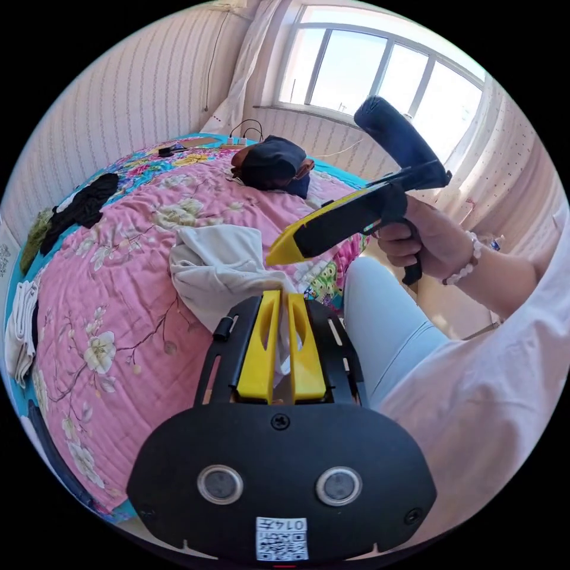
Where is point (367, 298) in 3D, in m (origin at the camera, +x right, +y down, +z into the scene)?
(0.206, 0.018, 0.393)

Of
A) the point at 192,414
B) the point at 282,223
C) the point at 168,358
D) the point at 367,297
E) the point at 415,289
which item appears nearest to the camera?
the point at 192,414

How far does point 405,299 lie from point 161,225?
2.424ft

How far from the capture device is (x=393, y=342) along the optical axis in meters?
0.284

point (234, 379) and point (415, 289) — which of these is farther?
point (415, 289)

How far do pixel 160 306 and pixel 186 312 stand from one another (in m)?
0.063

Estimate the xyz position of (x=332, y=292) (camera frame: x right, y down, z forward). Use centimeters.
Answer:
(13.5, 0.4, 47.2)

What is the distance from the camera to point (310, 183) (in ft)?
2.338

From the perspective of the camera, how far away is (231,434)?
41mm

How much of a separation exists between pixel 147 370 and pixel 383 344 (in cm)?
46.2

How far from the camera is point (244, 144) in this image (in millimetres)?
961

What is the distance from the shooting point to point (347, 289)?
0.459 m

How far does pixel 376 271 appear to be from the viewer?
0.449m

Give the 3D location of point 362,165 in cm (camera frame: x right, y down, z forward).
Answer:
(75.5, -124.4, 127.7)

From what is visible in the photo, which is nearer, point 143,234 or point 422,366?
point 422,366

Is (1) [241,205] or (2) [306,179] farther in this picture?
(2) [306,179]

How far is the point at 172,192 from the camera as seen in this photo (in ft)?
1.655

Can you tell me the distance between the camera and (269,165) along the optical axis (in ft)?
1.735

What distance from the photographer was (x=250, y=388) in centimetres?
6.2

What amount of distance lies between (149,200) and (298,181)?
1.982ft

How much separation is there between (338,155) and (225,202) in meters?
1.551

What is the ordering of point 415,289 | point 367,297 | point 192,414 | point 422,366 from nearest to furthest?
point 192,414
point 422,366
point 367,297
point 415,289

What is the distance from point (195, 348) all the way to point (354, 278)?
435 millimetres
